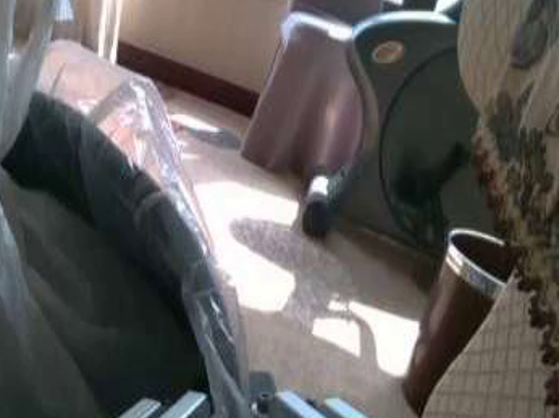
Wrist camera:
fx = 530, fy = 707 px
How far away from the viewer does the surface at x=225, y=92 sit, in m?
2.540 m.
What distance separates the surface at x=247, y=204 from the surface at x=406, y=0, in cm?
That's roughly 136.8 cm.
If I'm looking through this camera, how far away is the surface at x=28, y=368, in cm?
About 15.2 cm.
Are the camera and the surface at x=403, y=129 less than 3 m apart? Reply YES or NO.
YES
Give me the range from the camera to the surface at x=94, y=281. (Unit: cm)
It's roughly 18.1 cm from the lens.
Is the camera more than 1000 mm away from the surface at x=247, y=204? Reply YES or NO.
YES
